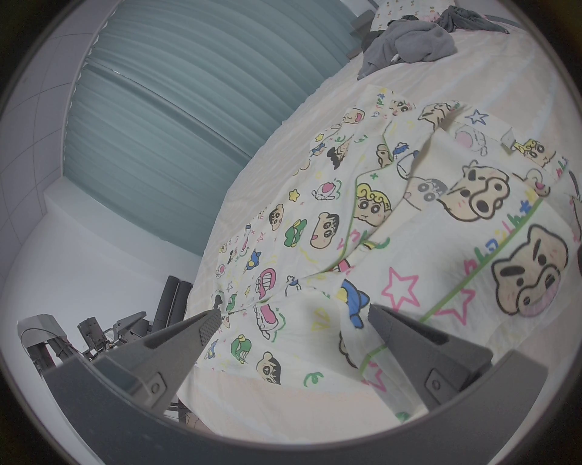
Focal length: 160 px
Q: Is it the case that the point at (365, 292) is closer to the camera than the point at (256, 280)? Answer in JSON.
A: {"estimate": true}
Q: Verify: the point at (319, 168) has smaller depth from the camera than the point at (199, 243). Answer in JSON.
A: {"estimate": true}
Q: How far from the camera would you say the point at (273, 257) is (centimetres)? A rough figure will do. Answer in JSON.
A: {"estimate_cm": 25}
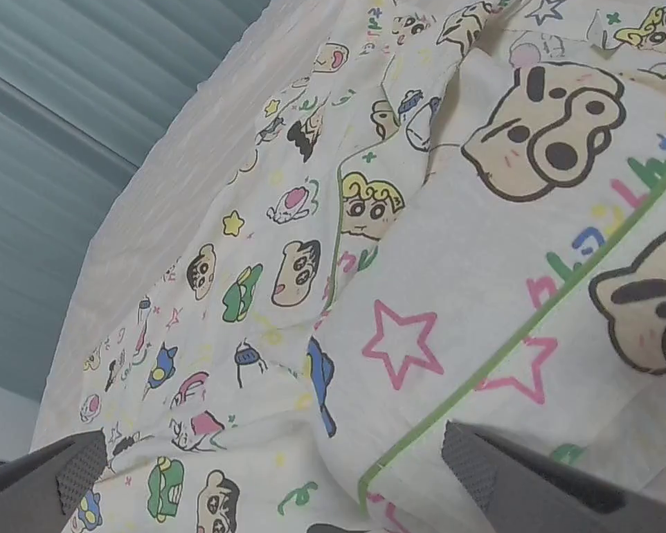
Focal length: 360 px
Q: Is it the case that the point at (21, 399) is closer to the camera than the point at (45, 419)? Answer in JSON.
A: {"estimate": false}
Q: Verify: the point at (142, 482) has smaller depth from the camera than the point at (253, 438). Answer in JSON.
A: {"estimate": false}
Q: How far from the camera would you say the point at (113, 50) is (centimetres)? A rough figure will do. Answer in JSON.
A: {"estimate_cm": 108}
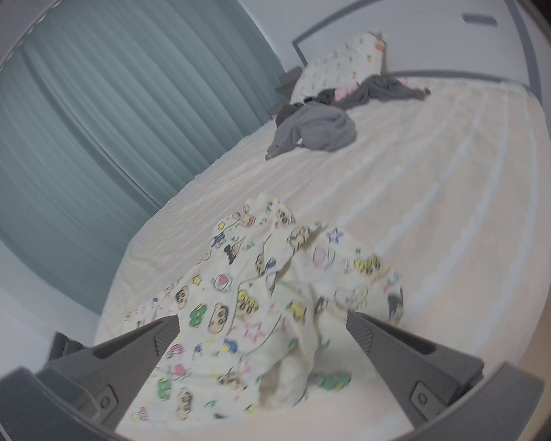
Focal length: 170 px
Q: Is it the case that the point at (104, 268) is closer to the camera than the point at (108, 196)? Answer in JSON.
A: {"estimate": false}
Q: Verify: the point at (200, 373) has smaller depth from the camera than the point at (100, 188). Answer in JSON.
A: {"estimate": true}
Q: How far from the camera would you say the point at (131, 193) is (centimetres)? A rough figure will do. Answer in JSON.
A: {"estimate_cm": 118}
